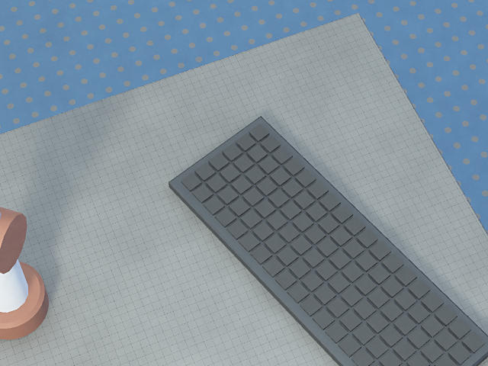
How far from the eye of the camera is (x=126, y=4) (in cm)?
239.1

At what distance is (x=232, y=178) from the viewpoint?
1.29 metres

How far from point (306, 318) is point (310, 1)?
4.206 ft

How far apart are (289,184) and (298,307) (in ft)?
0.47

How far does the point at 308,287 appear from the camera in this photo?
1221 mm

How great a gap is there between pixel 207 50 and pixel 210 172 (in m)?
1.07

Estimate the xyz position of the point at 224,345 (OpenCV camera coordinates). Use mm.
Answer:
(-19, 162, 1209)

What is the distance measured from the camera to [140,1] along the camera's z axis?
239.4 cm

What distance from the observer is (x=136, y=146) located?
4.360 ft

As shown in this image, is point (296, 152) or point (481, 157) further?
point (481, 157)

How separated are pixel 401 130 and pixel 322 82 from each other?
107 millimetres

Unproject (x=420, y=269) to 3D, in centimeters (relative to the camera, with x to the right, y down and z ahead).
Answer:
(18.2, 8.9, 124.9)

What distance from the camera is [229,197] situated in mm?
1276

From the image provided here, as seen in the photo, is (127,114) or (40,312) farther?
(127,114)

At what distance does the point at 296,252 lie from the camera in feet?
4.08

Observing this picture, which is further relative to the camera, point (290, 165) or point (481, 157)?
point (481, 157)

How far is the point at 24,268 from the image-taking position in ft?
3.99

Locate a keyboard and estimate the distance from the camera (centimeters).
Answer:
[324, 257], 124.2 centimeters
